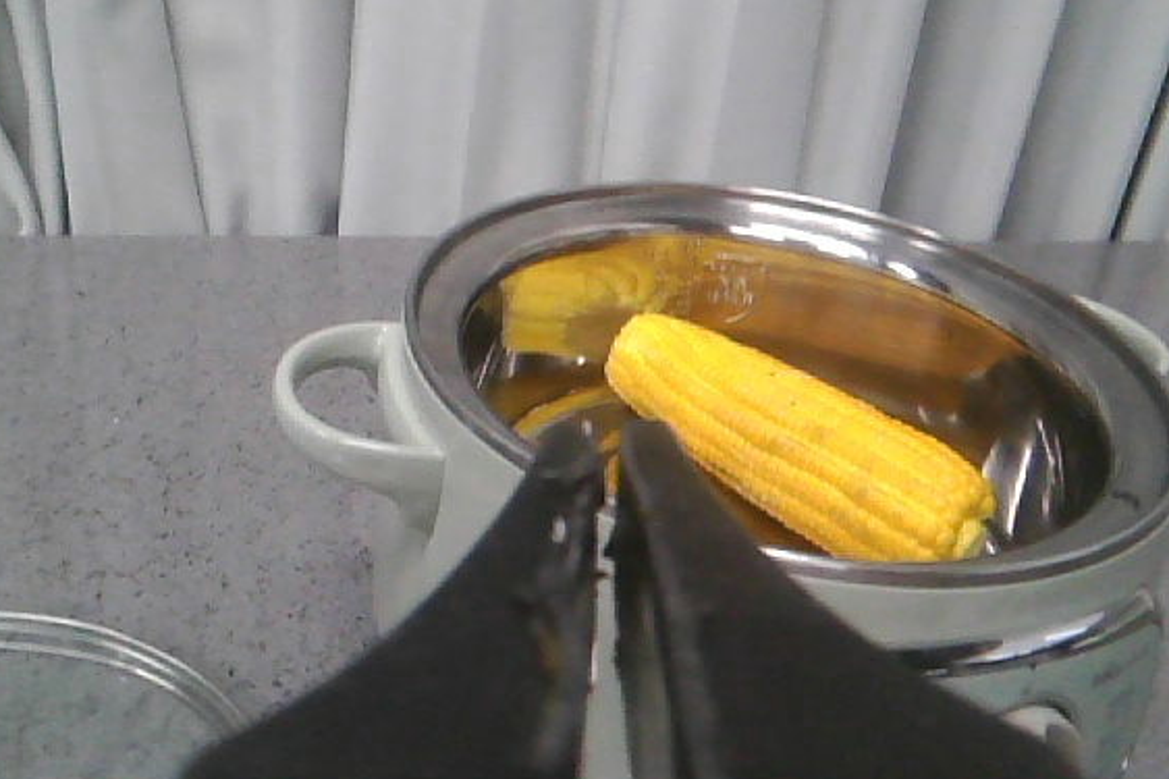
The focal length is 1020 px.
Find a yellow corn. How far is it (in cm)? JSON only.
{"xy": [796, 439], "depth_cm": 36.2}
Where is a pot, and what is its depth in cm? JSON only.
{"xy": [420, 514], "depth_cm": 28.1}
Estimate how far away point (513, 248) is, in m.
0.393
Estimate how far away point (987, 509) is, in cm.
32.9
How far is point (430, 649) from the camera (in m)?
0.068
